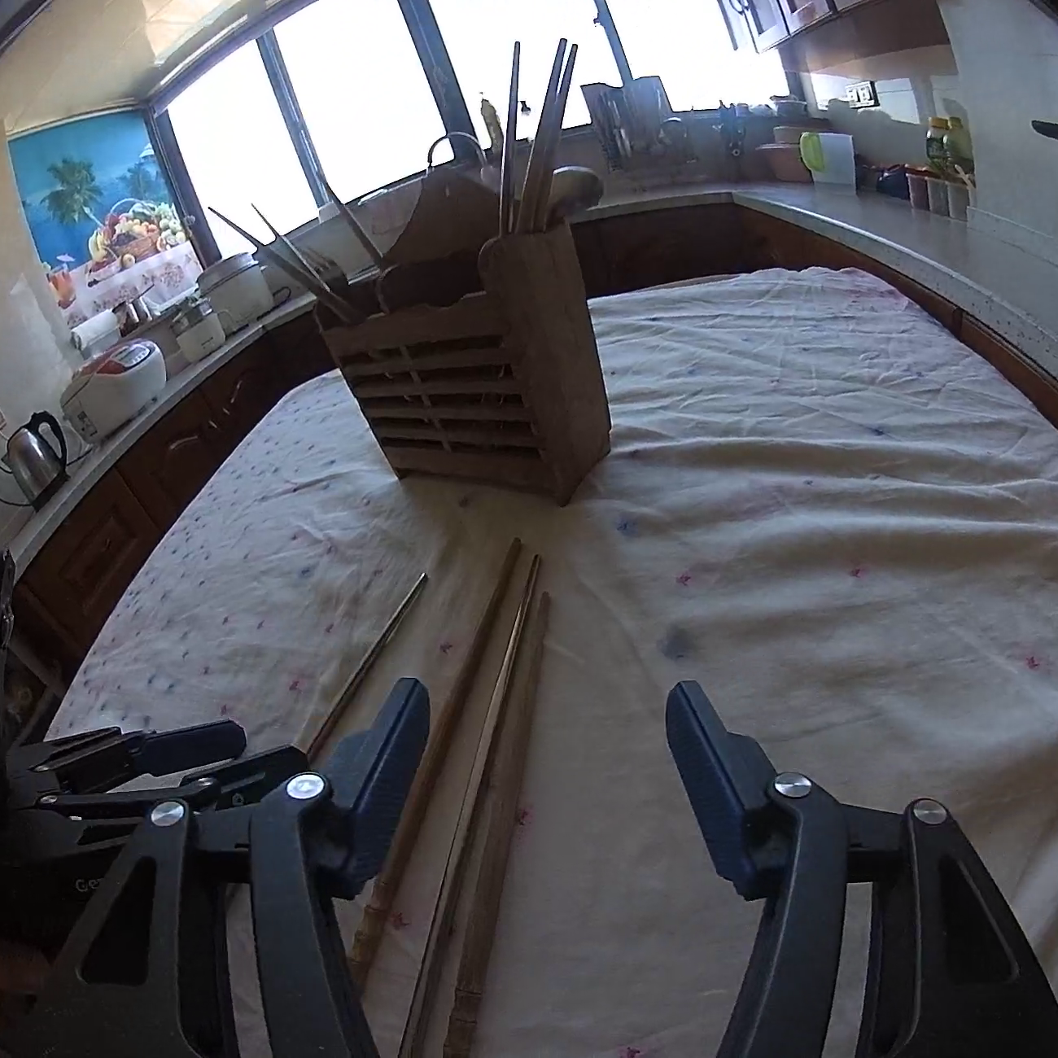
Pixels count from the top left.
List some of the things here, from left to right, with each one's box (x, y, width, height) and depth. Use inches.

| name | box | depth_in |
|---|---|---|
| white rice cooker | [197, 252, 76, 82] | 55.5 |
| wooden utensil holder | [326, 225, 284, 280] | 8.9 |
| wooden chopstick | [442, 592, 108, 466] | 6.2 |
| wooden chopstick | [515, 37, 52, 197] | 6.8 |

